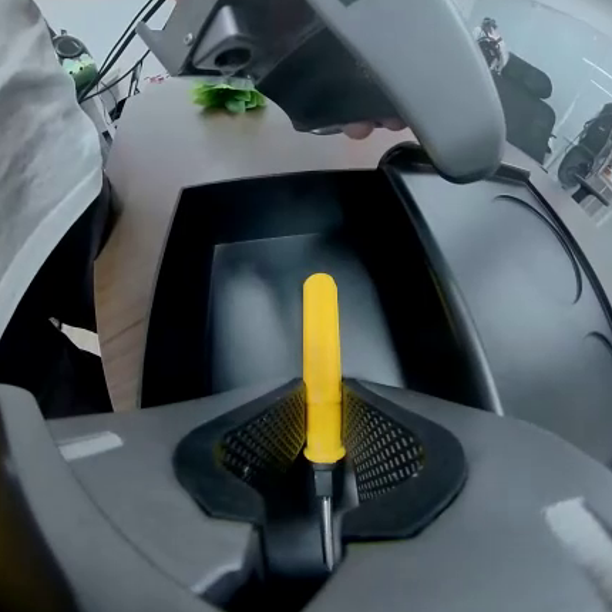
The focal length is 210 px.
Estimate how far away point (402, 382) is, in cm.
11.4
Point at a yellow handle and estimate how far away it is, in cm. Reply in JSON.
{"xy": [320, 295], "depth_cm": 12.6}
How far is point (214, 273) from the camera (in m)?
0.141
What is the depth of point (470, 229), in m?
0.097
